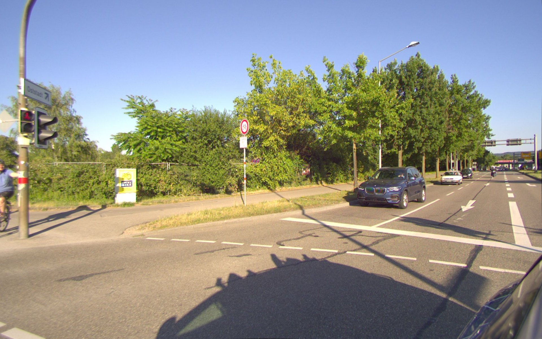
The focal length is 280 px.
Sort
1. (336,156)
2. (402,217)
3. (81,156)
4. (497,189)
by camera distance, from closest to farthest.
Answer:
(402,217)
(497,189)
(336,156)
(81,156)

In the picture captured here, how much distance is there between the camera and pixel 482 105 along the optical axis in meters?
36.5

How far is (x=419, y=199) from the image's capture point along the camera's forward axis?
46.7ft

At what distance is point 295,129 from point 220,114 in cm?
500

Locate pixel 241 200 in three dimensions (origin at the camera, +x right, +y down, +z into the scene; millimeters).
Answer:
(-1242, 1586, 13551)

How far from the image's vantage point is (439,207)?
11.3 meters

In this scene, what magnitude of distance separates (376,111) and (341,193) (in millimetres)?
4754

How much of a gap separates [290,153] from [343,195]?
7461 millimetres

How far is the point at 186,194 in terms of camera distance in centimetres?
1654

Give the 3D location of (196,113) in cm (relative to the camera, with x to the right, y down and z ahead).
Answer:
(-426, -305, 1684)

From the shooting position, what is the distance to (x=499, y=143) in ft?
183

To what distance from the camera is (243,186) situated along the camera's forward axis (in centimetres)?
1870

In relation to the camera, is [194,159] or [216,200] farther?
[194,159]

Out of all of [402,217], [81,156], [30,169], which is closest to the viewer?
[402,217]

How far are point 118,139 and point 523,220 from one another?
1828 centimetres

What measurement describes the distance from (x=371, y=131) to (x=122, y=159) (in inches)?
581

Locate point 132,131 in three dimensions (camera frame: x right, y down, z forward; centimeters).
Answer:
(-832, -208, 1730)

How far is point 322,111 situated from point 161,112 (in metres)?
10.4

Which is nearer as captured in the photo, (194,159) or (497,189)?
(194,159)

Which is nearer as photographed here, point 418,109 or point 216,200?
point 216,200

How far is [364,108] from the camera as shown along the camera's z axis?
54.2ft

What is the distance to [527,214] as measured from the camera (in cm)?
913

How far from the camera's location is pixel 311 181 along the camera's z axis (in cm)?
2299
